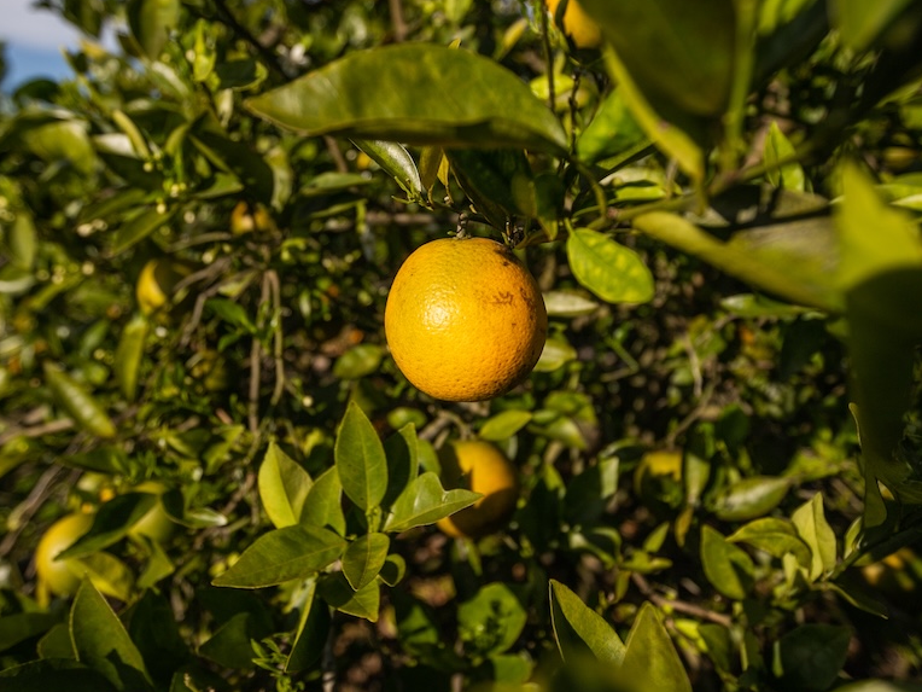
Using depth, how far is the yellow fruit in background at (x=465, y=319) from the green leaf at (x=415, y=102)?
~5 inches
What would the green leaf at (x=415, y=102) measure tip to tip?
~4 inches
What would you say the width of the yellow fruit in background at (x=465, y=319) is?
~3 inches
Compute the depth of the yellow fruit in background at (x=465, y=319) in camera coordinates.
~14 inches
